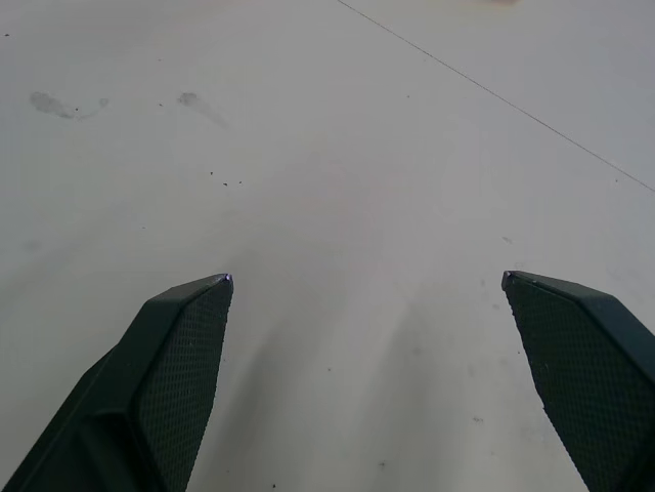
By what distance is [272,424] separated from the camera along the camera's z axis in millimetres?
115

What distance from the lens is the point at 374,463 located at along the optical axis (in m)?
0.118

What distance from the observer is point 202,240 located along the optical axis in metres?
0.140

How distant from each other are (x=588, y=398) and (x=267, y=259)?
0.102m

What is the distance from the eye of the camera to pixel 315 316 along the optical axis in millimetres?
138

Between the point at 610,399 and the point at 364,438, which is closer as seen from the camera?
the point at 610,399

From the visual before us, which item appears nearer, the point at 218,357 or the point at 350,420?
the point at 218,357

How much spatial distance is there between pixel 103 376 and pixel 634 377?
0.264 ft

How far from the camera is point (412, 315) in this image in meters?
0.149

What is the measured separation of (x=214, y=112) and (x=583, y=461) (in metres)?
0.176

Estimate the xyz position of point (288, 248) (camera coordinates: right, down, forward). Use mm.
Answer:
(-15, 2, 149)

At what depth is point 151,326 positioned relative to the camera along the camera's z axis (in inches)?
2.71

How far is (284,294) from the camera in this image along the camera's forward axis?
0.139 metres

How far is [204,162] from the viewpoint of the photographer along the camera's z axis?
0.531 ft

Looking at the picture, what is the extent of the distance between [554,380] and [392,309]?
0.071 m

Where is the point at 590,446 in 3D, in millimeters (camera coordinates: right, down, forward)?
(46, 36, 70)

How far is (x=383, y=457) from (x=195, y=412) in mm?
68

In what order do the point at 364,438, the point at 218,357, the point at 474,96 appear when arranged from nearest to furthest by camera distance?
the point at 218,357 → the point at 364,438 → the point at 474,96

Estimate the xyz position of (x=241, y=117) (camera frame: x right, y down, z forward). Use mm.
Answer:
(-40, -57, 183)

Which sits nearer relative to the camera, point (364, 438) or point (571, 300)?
point (571, 300)

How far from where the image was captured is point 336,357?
132 millimetres

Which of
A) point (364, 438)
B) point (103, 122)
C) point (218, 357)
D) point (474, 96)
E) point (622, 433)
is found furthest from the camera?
point (474, 96)

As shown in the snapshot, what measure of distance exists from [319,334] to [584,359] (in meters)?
0.081
